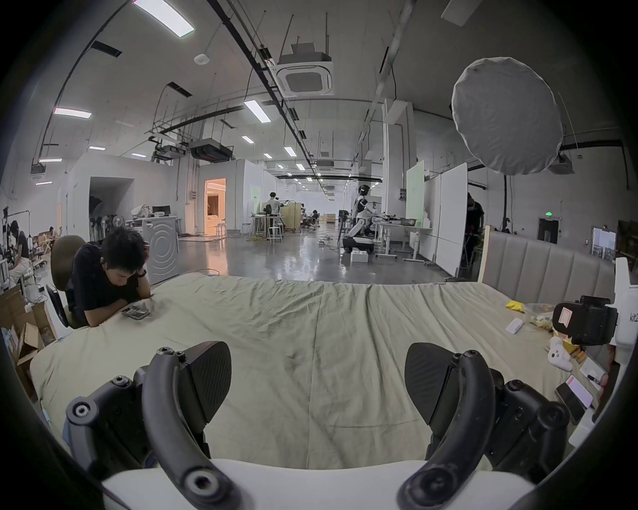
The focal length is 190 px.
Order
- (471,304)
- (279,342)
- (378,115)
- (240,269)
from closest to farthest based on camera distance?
(279,342) < (471,304) < (240,269) < (378,115)

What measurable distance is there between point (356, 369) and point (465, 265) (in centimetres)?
397.3

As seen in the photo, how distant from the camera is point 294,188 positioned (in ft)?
23.560

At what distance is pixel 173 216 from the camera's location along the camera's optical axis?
2.018 meters

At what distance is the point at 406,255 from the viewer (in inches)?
162.26

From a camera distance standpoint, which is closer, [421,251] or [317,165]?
[421,251]

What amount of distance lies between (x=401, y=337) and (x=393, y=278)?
2.287 metres

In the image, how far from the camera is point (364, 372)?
1.284 feet

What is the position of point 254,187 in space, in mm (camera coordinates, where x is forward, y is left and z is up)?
(6872, 2565, 2711)

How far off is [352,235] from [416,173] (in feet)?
6.772

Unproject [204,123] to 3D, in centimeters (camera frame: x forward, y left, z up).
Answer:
(503.1, 424.7, 491.7)

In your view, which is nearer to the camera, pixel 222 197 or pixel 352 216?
pixel 352 216

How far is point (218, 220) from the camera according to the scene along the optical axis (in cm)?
677.8

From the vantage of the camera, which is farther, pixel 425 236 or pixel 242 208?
pixel 242 208

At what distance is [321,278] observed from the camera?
2.695 meters

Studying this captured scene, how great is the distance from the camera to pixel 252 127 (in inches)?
228.83

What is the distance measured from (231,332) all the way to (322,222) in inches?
260.18

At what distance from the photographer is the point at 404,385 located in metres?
0.335

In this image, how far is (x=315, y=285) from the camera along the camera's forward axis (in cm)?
96.5

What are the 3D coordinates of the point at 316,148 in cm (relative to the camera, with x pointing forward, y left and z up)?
(732.6, 10.1, 462.4)

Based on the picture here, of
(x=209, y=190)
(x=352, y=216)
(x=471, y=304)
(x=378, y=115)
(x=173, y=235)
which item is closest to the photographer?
(x=471, y=304)

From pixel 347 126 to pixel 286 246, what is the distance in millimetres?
5125

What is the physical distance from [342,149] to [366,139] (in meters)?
1.288
